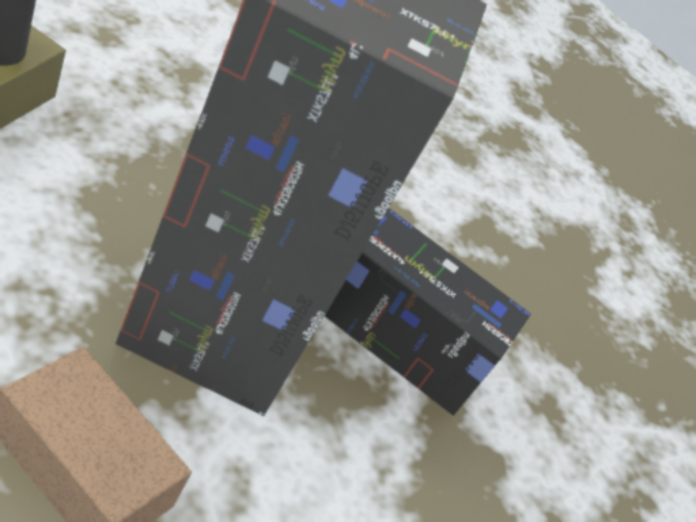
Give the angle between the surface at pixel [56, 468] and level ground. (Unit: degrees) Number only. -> 89
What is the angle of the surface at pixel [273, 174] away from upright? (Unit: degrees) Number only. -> 0
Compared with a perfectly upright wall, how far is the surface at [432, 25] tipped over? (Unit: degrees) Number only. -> 90
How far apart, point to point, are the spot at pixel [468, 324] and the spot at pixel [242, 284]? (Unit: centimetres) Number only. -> 13
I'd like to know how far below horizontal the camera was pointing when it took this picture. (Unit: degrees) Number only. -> 42
